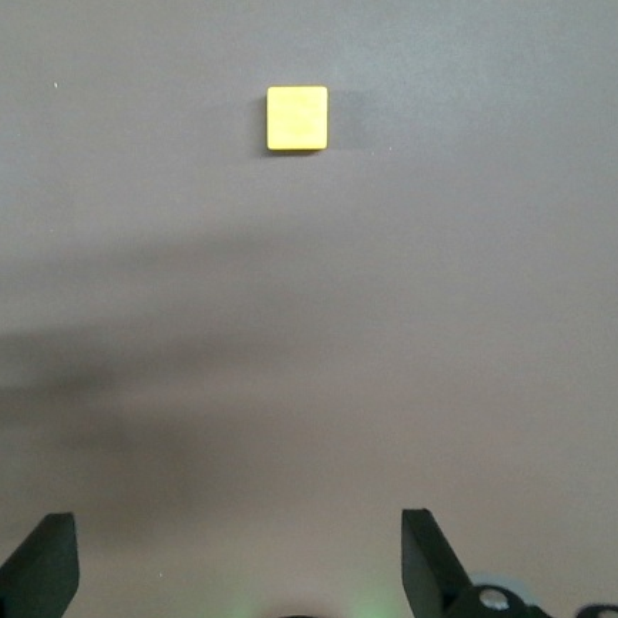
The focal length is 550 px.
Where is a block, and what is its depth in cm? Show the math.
Pixel: (299, 116)
Edge pixels: (297, 86), (297, 153)
Size in the image = 153 - 86 = 67 px
Real size: about 5.4 cm
Depth = focal length * real size / size in the image = 550 * 5.4 / 67 = 44.3 cm
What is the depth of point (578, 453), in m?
0.591
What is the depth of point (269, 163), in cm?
51.6
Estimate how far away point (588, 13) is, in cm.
47.0
